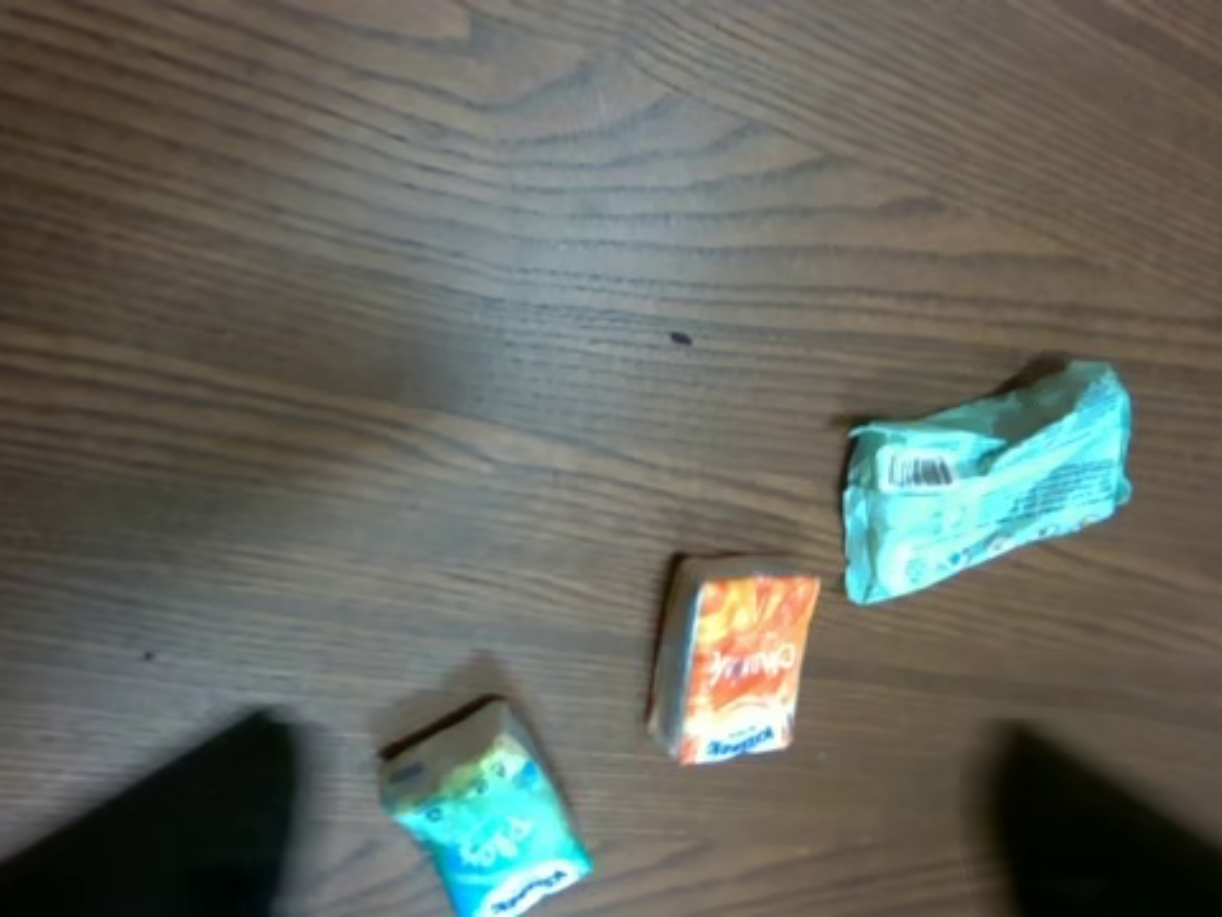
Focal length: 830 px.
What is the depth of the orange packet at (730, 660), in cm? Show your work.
Real span ≈ 7.7 cm
Opposite edges: (712, 760), (749, 560)
Span in pixels = √((749 - 712)² + (760 - 560)²) = 203 px
Depth = focal length × real span / span in pixels = 830 × 7.7 / 203 = 31.5 cm
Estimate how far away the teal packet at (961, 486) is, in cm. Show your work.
Real span ≈ 12.0 cm
Opposite edges: (847, 521), (1130, 436)
Span in pixels = √((1130 - 847)² + (521 - 436)²) = 295 px
Depth = focal length × real span / span in pixels = 830 × 12.0 / 295 = 33.8 cm
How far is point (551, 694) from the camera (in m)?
0.31
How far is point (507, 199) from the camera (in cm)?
26.3
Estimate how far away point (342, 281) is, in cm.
25.3
